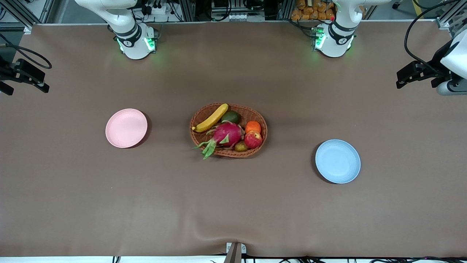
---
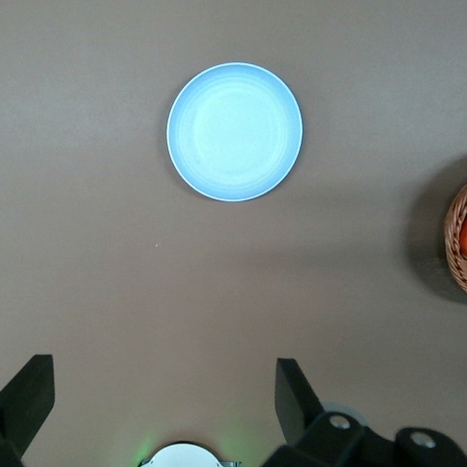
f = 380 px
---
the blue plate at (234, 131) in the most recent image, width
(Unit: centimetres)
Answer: 20.1 centimetres.
